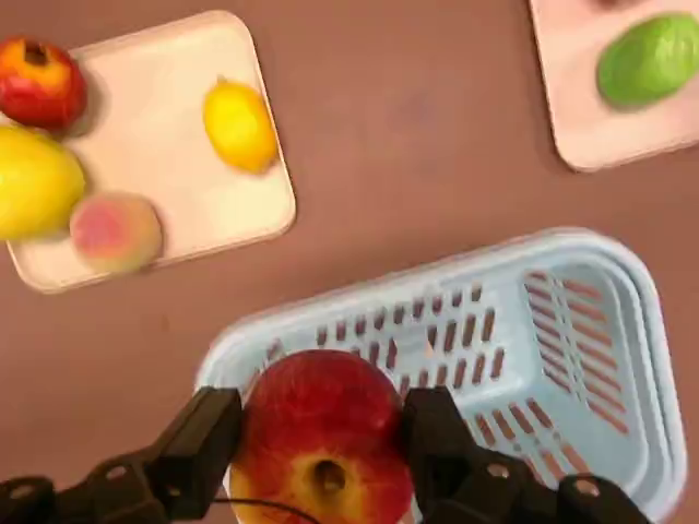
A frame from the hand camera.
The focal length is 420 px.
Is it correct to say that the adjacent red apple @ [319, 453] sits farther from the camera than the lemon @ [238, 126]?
No.

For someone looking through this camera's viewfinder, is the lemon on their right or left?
Left.

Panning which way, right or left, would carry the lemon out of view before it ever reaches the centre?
Right.

